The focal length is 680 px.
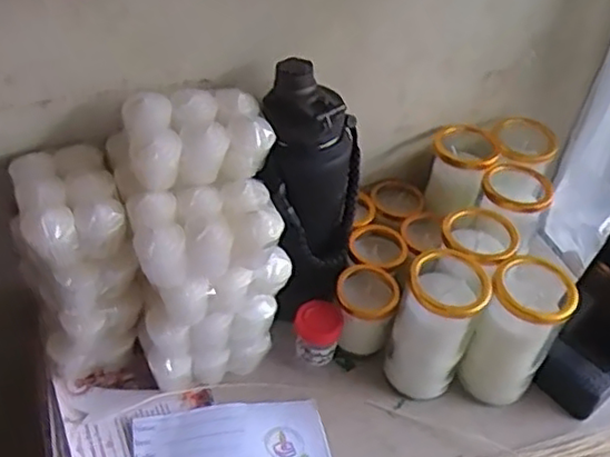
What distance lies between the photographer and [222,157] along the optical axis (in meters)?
0.56

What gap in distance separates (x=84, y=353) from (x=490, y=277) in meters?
0.37

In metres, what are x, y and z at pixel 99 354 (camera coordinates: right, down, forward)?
(-0.188, 0.115, 0.618)

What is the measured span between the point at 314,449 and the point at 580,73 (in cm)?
51.1

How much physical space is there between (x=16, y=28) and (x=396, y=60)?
358 mm

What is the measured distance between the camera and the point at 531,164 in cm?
76.2

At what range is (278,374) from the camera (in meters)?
0.67

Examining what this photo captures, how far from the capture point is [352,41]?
643 millimetres

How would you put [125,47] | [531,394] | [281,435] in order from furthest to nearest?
[531,394] → [281,435] → [125,47]

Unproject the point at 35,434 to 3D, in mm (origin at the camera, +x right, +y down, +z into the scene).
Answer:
(-351, 268, 878)

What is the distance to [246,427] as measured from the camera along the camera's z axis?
0.62 metres

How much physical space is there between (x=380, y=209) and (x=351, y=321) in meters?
0.17

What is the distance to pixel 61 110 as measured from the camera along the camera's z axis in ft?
1.93

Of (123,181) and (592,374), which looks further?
(592,374)

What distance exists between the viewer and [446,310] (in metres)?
0.58

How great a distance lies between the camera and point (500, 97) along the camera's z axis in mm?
780

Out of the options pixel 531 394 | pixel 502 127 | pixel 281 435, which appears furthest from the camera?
pixel 502 127

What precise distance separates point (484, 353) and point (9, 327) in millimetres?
494

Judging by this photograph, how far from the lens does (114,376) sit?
2.139ft

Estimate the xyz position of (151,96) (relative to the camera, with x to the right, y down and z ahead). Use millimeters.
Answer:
(-125, -108, 553)

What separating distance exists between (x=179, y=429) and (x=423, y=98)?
42.2 cm

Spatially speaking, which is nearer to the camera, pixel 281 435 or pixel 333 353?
pixel 281 435
